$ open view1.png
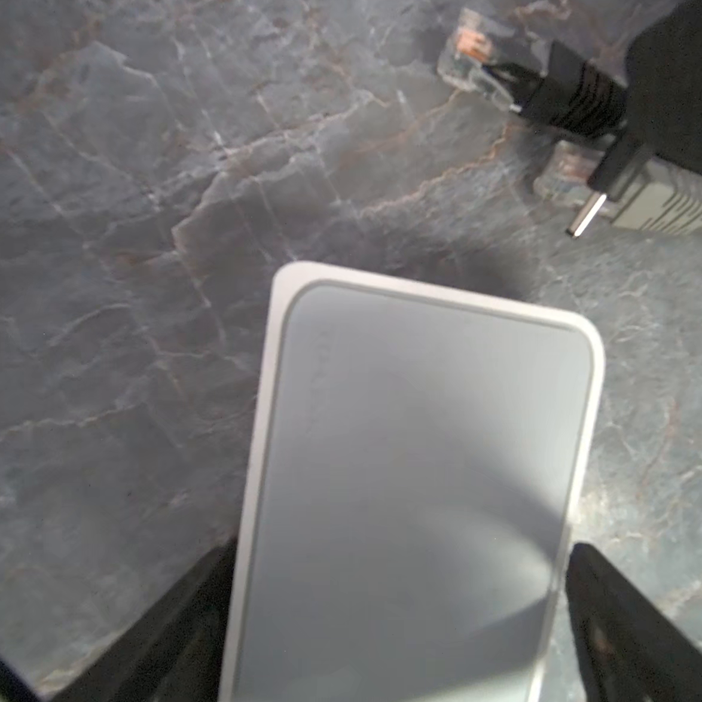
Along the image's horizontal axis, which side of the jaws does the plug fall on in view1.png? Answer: right
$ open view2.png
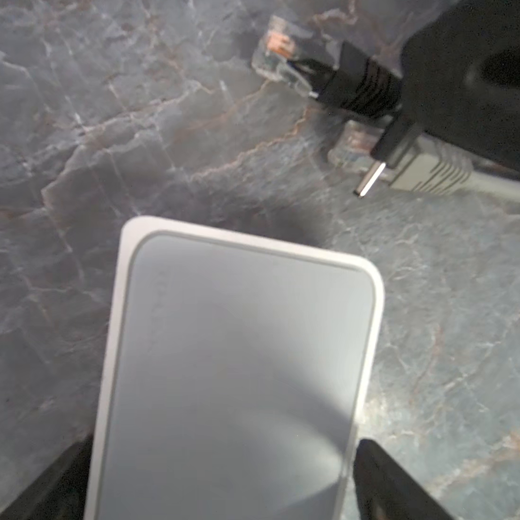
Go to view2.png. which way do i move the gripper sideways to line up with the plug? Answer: right
